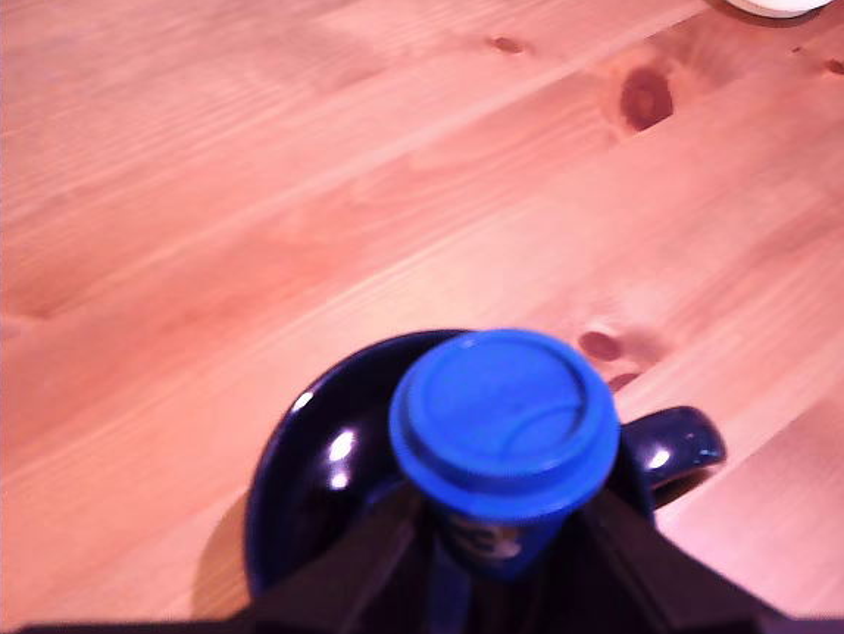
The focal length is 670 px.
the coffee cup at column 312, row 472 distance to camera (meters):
0.15
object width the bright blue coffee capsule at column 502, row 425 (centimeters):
3
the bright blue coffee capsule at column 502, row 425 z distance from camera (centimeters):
9
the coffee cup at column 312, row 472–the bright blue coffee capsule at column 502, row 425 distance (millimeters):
72
